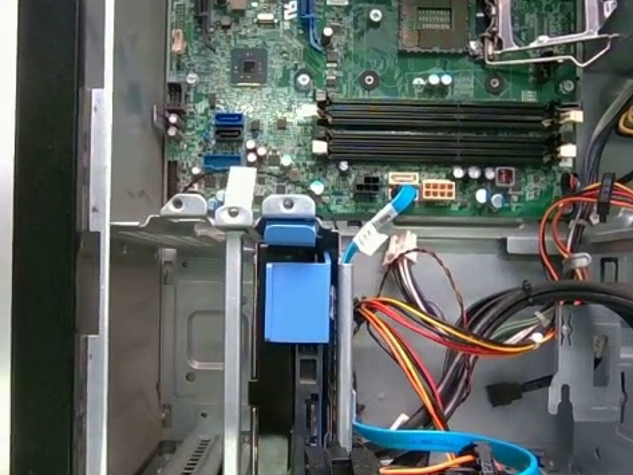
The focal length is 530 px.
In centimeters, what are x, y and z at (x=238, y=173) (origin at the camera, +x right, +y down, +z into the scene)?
(-3.8, -3.1, 26.0)

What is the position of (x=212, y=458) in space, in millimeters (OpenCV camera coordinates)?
(-55, 116, 269)

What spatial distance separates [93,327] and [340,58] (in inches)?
8.95

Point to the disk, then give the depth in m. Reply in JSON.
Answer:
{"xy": [296, 345], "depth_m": 0.175}

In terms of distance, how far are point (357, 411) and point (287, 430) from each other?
0.520ft

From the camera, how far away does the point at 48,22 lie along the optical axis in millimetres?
161

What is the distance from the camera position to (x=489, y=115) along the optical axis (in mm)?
318

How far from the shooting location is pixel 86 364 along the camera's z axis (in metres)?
0.16

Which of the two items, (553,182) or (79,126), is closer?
(79,126)

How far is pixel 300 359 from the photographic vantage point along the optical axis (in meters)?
0.18

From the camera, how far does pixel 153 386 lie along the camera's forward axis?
29.8cm

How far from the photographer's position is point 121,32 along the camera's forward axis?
0.25 meters

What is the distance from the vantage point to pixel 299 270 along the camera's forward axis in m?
0.17

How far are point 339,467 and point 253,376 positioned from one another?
0.146 feet

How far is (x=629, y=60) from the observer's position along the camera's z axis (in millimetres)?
320

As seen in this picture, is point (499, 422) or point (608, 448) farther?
point (499, 422)

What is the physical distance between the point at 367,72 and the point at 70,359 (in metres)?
0.24

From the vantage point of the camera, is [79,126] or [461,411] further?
[461,411]
